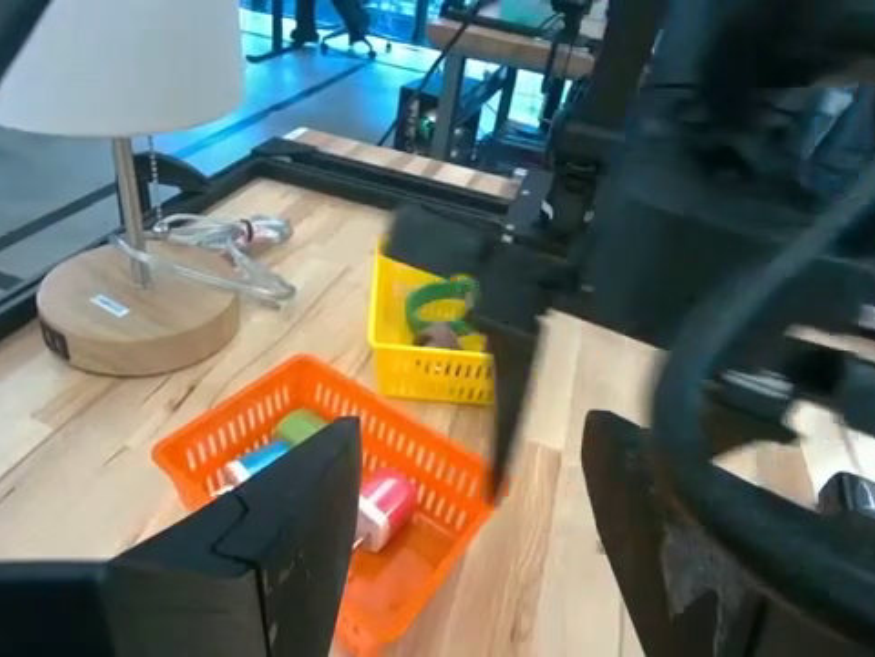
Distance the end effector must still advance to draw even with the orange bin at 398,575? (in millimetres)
157 millimeters
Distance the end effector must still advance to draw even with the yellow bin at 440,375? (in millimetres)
282 millimeters
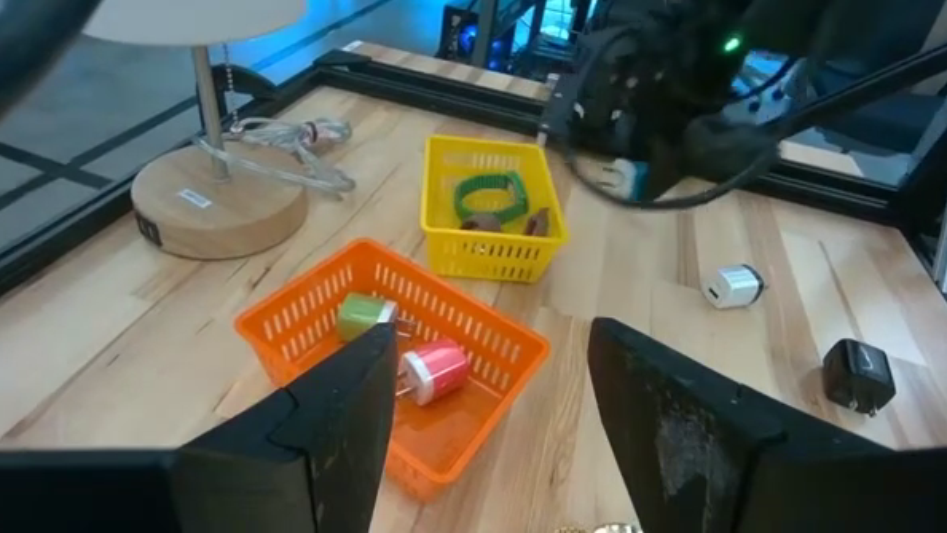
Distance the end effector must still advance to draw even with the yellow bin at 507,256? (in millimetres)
286 millimeters
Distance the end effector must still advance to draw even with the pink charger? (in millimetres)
178 millimeters
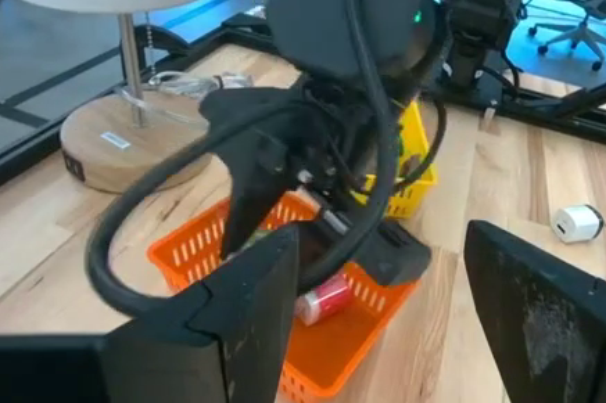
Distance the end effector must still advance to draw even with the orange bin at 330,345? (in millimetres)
157 millimeters
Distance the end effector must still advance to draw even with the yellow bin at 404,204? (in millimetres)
286 millimeters
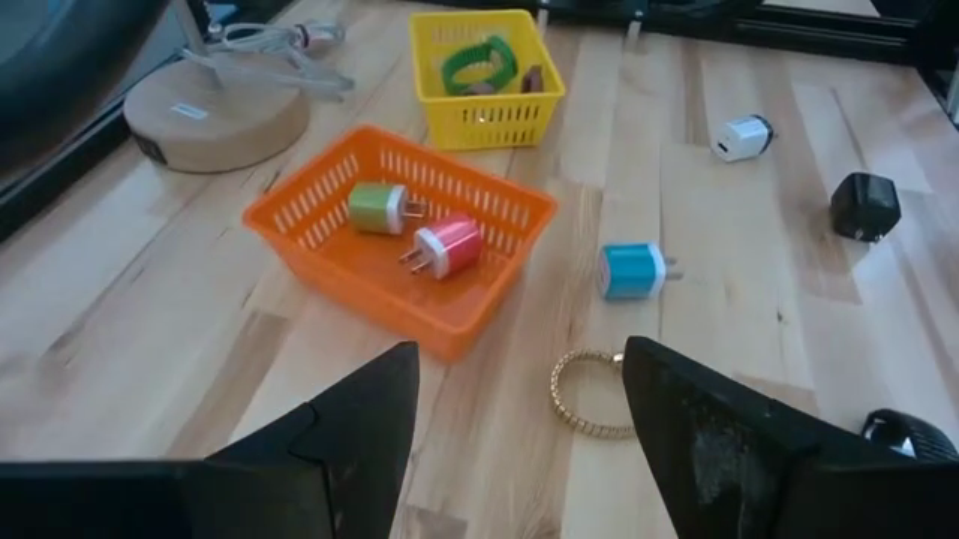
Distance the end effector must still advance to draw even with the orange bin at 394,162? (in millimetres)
247 millimeters
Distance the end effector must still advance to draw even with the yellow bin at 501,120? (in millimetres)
311 millimeters
